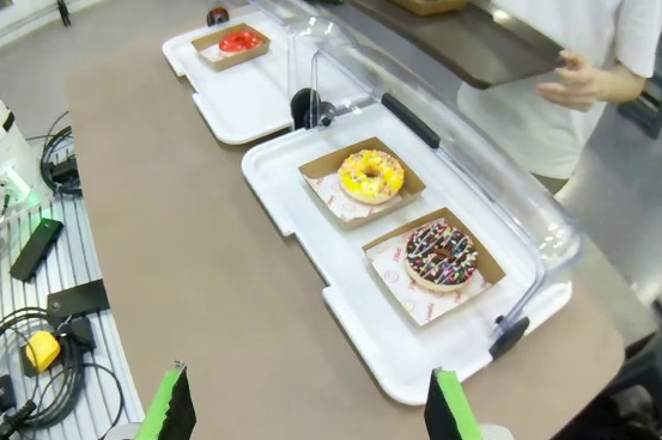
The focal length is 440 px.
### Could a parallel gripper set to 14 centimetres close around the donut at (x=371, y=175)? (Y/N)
Y.

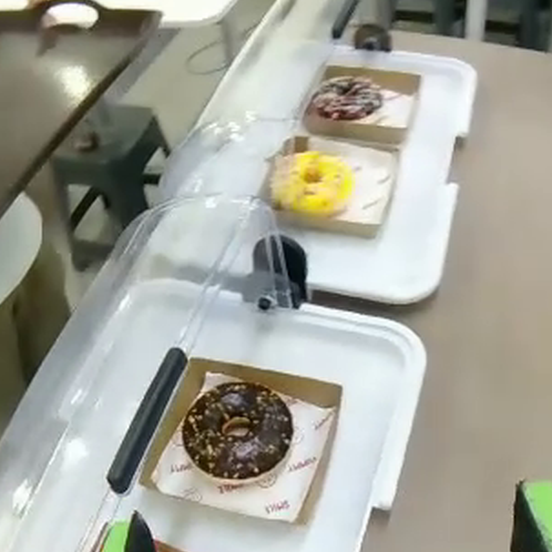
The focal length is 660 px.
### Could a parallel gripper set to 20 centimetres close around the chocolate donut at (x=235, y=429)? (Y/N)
Y.

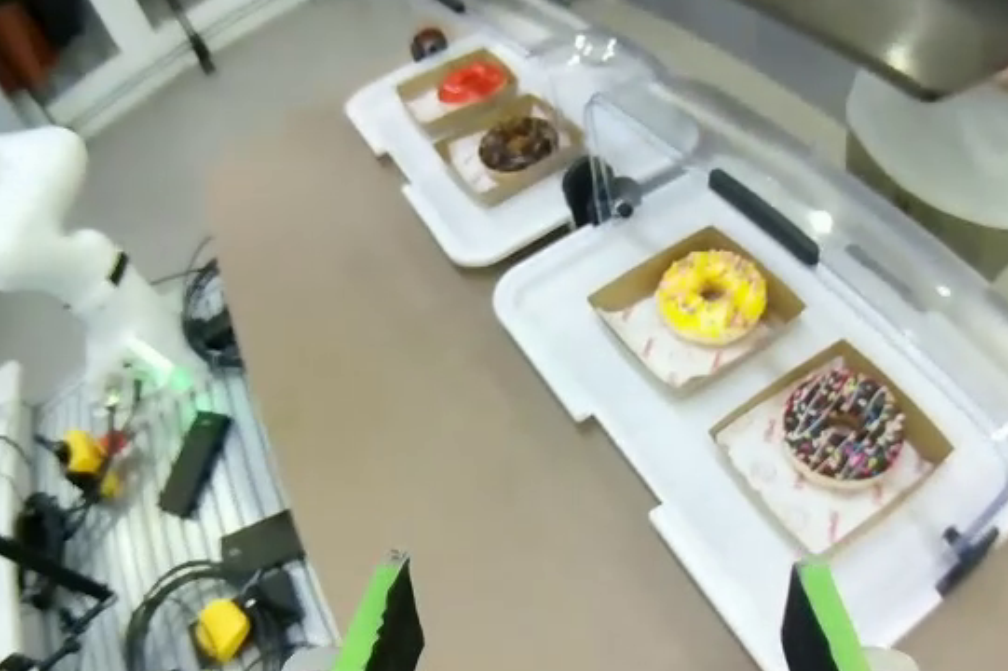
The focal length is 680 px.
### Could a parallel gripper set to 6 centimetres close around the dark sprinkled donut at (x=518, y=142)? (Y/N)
N.

